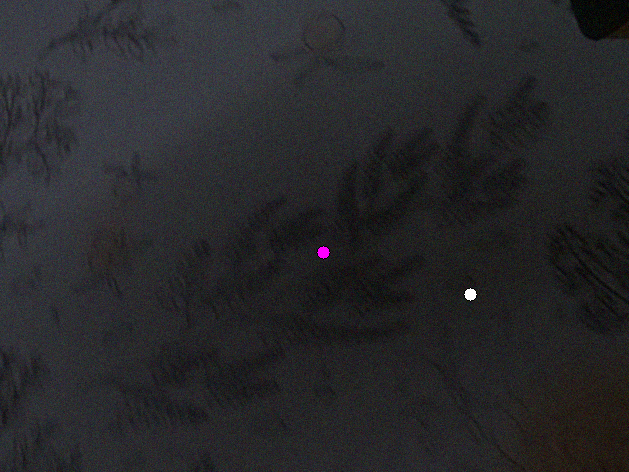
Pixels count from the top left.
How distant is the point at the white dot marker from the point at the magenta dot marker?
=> As the crow flies, the point at the magenta dot marker to the point at the white dot marker is 3.0 cm.
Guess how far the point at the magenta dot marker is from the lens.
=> The camera sees the point at the magenta dot marker at a depth of 15.5 cm.
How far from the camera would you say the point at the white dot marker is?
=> The point at the white dot marker is at a depth of 15.3 cm.
